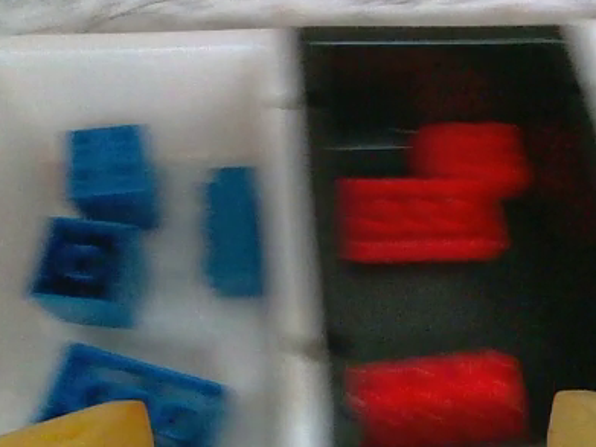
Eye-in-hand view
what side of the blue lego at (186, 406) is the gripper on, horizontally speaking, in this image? right
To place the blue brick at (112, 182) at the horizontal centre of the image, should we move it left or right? right
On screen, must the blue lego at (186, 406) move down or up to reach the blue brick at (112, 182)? up
